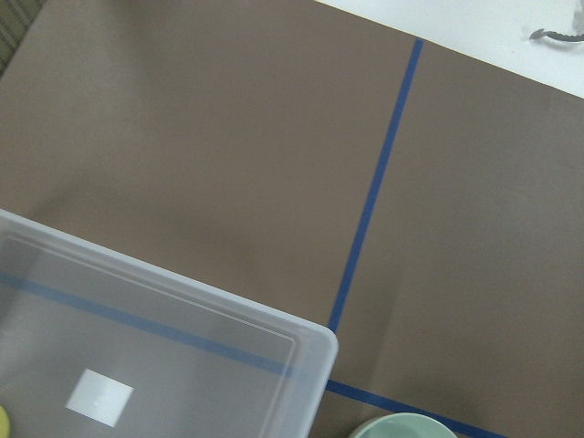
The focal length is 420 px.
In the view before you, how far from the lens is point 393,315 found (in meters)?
0.414

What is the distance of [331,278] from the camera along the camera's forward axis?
0.415 m

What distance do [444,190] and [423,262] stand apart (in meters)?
0.082

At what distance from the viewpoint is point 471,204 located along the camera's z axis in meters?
0.450

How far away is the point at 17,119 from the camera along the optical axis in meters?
0.413

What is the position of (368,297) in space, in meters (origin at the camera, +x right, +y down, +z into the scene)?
(0.074, 0.074, 0.415)

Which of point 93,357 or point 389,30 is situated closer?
point 93,357

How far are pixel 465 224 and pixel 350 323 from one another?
162 mm

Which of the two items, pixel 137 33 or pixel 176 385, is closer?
pixel 176 385

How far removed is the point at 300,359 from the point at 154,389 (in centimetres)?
13.2

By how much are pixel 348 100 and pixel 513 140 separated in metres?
0.191

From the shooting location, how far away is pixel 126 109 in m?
0.428

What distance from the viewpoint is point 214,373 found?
1.252 feet

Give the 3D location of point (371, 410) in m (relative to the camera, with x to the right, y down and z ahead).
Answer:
(0.073, 0.174, 0.392)

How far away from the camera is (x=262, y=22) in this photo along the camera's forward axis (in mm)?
470

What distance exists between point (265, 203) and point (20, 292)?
9.25 inches

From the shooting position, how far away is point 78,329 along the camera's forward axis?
0.377 meters

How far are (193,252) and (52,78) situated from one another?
22.9 cm

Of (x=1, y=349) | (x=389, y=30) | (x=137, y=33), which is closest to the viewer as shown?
(x=1, y=349)

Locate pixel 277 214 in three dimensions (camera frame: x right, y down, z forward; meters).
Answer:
(-0.015, -0.007, 0.422)

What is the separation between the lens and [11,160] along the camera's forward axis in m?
0.404

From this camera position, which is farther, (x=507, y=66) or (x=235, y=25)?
(x=507, y=66)

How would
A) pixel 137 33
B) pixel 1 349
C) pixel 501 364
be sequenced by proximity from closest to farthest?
pixel 1 349 < pixel 501 364 < pixel 137 33
